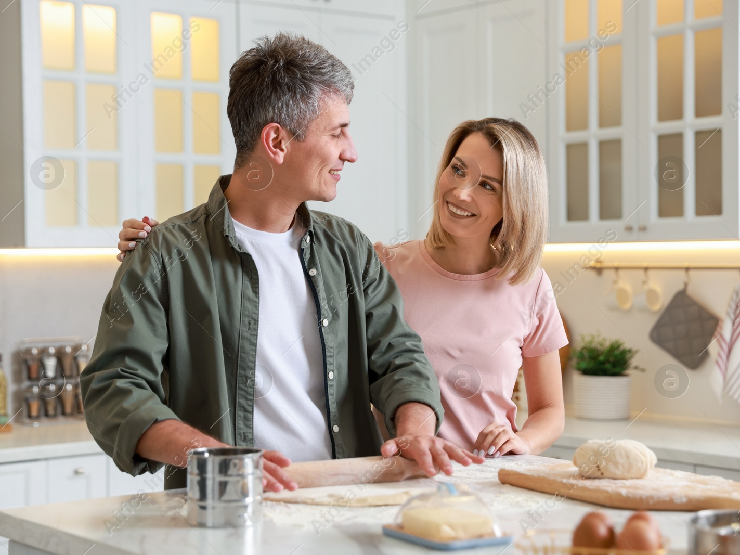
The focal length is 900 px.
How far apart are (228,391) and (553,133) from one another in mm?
1963

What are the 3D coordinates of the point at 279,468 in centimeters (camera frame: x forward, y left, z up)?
(114, 12, -24)

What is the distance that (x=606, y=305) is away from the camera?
3.31m

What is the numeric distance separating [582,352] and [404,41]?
1.38m

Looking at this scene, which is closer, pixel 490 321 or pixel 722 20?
pixel 490 321

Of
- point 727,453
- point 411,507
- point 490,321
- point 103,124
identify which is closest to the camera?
point 411,507

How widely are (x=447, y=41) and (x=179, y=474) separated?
2346 millimetres

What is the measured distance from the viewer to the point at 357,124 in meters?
3.38

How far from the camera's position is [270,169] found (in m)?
1.53

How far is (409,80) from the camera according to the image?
11.6 feet

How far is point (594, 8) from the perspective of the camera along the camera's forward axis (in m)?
2.95

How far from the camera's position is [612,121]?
2.93 m

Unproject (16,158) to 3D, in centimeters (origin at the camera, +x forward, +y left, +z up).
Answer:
(277, 109, 37)

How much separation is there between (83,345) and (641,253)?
1998 mm

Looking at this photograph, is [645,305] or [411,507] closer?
[411,507]

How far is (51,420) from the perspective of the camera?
303 centimetres

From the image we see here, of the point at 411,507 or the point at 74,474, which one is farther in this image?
the point at 74,474

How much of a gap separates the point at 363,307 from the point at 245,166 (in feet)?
1.06

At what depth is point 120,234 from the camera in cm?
152

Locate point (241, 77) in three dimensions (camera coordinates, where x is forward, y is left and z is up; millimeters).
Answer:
(1580, 226, 351)

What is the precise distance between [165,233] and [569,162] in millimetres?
1921

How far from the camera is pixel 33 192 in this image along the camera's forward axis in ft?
8.98

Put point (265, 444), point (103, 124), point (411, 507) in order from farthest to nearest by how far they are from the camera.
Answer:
point (103, 124) → point (265, 444) → point (411, 507)
